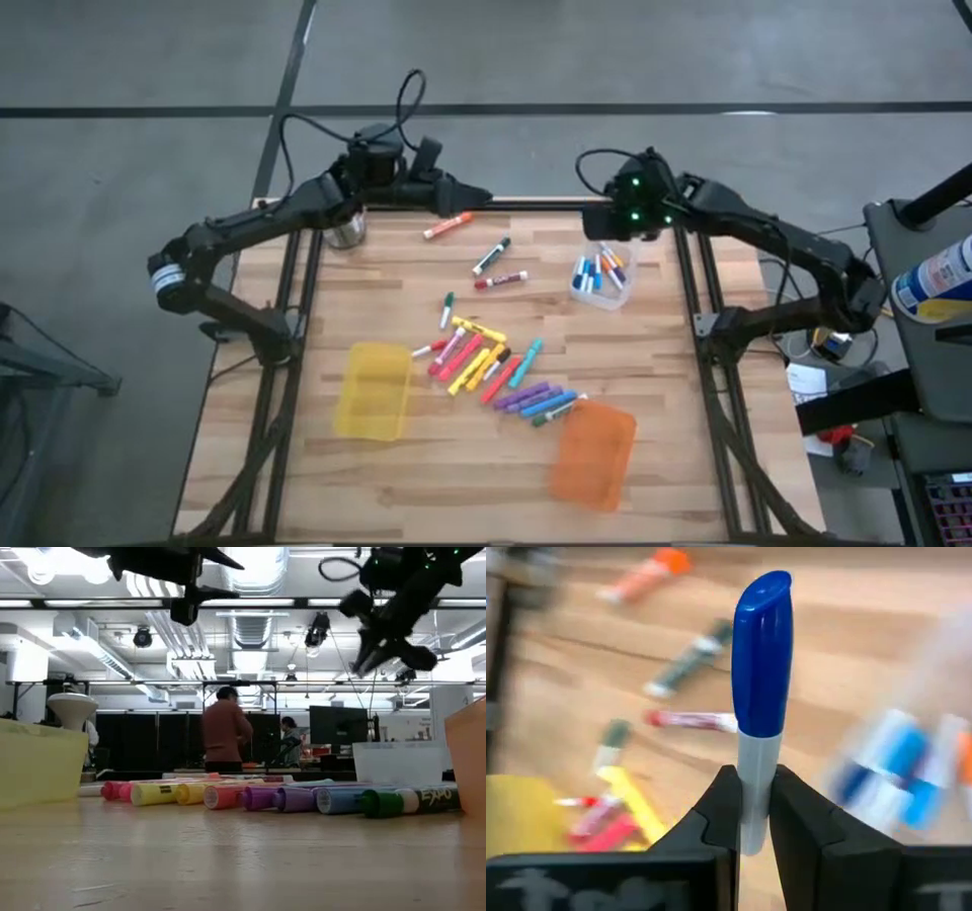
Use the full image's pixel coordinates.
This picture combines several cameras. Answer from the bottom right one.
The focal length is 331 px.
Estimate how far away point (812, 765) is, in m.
0.29
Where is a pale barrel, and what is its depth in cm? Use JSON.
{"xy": [759, 667], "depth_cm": 7.3}
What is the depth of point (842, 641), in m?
0.28
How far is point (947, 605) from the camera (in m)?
0.24
